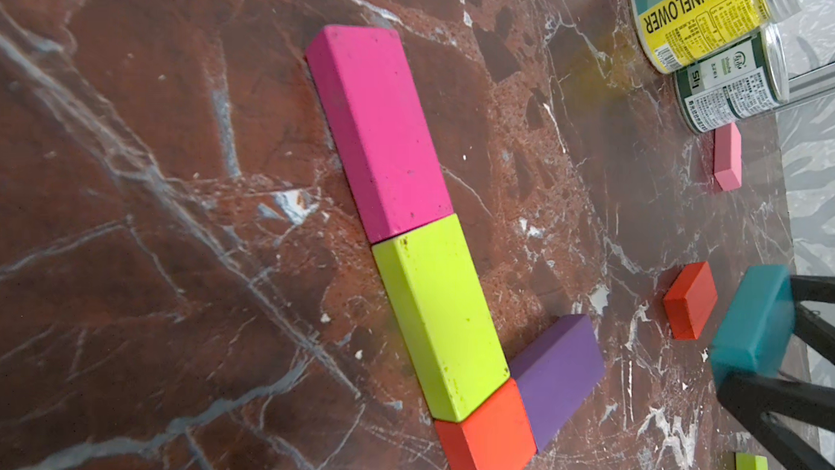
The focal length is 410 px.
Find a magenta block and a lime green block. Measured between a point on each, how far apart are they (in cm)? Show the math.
Magenta block: at (357, 60), depth ~ 12.2 cm
Lime green block: at (425, 259), depth ~ 13.0 cm
Difference across the image ~ 5.9 cm
Depth difference = 13.0 - 12.2 = 0.8 cm
Straight-line distance = sqrt(difference across the image**2 + depth difference**2) = sqrt(5.9**2 + 0.8**2) = 6.0 cm
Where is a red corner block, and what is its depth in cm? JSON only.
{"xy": [490, 445], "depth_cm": 13.8}
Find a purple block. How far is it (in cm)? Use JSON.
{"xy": [558, 370], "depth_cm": 16.8}
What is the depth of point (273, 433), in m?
0.108
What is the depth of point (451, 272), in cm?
13.7
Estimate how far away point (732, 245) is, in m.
0.398
